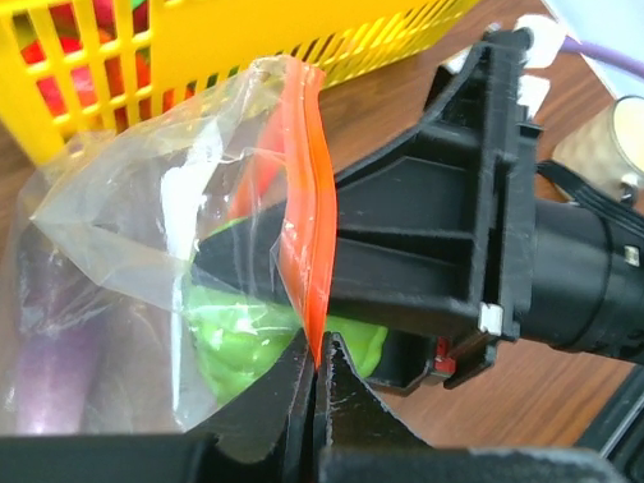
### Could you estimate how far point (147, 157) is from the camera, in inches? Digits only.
6.4

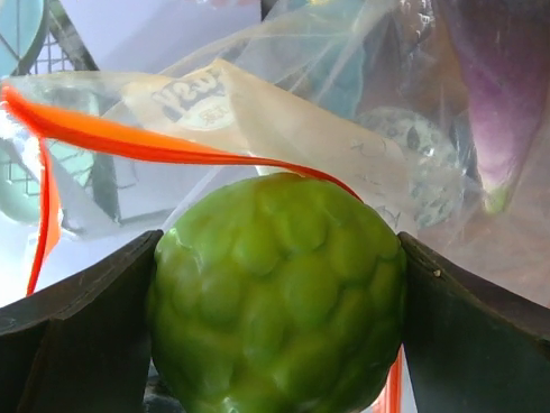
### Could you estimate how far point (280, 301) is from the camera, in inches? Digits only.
3.9

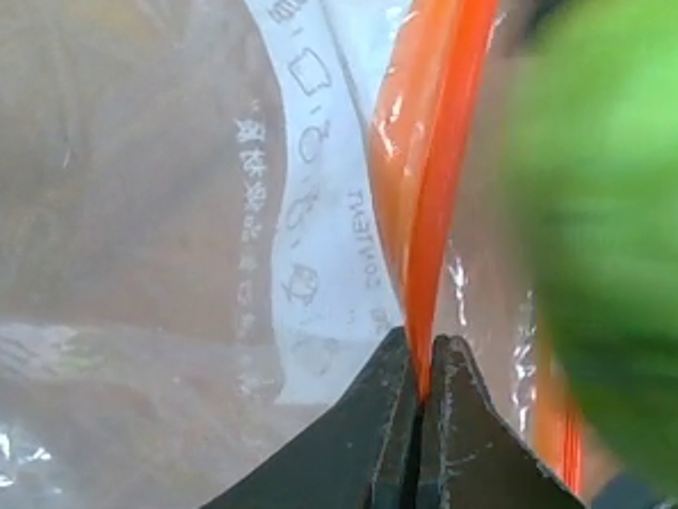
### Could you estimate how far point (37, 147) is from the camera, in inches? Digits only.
12.8

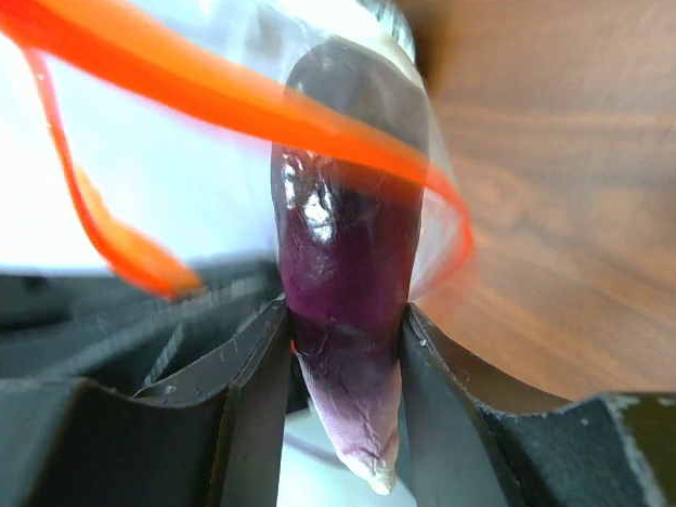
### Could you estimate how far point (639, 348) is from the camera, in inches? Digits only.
9.1

